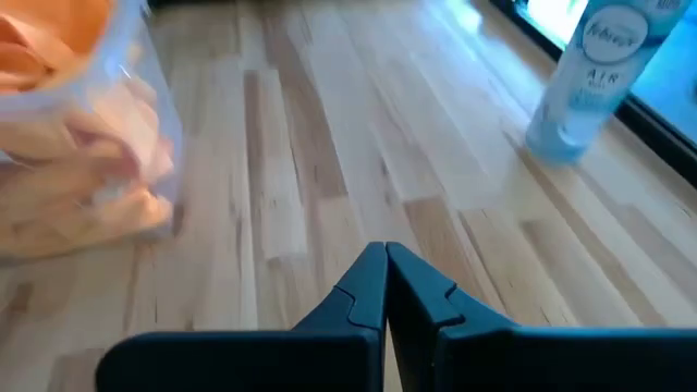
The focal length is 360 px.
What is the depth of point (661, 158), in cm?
35.7
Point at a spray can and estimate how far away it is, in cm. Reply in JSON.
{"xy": [589, 75], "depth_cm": 27.6}
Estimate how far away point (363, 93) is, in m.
0.425
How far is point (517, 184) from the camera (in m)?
0.333
